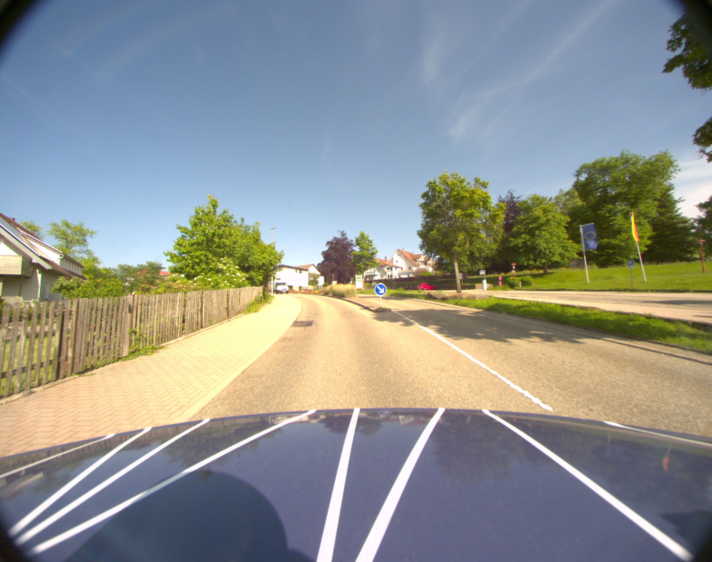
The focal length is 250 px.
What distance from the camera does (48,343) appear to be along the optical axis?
367 centimetres

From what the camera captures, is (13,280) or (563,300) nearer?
(563,300)

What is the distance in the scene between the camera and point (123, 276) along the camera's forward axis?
5044 cm

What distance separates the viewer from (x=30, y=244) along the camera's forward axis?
72.7ft

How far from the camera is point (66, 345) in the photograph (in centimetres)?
392

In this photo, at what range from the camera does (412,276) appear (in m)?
73.3

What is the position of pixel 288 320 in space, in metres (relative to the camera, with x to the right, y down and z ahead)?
(-2.95, 1.60, 10.79)

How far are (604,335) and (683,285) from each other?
2610cm

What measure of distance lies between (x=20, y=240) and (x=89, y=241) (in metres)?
41.1

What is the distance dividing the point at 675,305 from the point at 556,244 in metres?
30.7

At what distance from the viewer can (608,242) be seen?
152 feet

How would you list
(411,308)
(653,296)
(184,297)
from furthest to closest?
(653,296), (411,308), (184,297)

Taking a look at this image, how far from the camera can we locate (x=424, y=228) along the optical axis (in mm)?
19256

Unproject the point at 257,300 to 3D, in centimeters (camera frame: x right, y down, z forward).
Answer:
(-566, 96, 1421)

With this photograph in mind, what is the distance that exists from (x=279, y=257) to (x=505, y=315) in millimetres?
13954

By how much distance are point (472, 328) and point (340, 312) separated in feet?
23.3

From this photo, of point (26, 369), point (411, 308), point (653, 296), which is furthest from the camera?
point (653, 296)

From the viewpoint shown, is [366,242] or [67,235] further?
[67,235]

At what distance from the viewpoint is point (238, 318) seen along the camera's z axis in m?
10.9

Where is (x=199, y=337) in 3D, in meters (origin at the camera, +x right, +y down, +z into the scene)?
(-4.71, 1.61, 7.45)

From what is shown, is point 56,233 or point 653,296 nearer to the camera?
point 653,296

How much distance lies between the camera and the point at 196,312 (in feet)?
24.7

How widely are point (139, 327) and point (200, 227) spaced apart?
9313 millimetres
